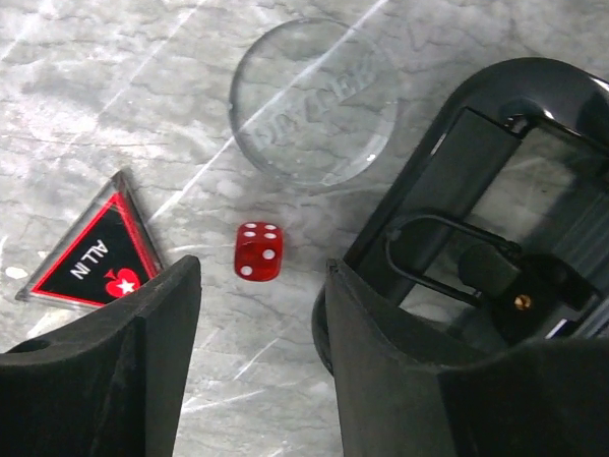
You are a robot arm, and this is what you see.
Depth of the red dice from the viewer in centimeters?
16.7 centimeters

